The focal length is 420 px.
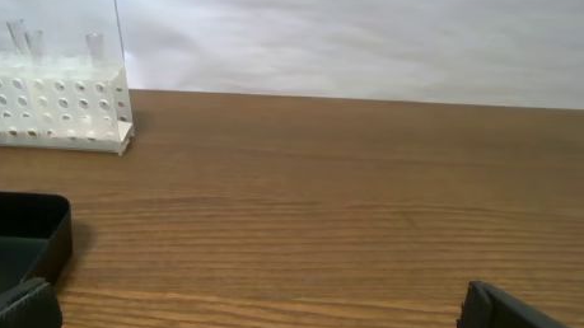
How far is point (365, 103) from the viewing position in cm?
62.9

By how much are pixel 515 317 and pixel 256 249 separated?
28.3cm

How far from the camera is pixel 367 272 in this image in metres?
0.341

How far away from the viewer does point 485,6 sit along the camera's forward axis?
578 millimetres

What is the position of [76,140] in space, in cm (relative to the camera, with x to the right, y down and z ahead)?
(-23.7, -2.6, 44.1)

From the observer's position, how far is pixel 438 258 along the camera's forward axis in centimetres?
36.2

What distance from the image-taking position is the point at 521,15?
587 mm

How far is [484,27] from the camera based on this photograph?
23.35 inches

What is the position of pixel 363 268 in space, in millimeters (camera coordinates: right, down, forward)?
(58, 86, 344)

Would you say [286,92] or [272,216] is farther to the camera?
[286,92]

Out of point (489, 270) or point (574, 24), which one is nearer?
point (489, 270)

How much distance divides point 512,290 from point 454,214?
0.096 m

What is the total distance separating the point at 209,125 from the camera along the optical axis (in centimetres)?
53.7

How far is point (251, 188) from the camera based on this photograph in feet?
1.396

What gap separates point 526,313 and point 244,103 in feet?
1.774

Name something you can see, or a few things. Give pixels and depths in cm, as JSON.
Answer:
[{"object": "plain white wall", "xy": [388, 9], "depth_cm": 57.4}]

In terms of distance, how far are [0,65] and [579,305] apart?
57.5 centimetres

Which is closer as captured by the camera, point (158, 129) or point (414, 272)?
point (414, 272)
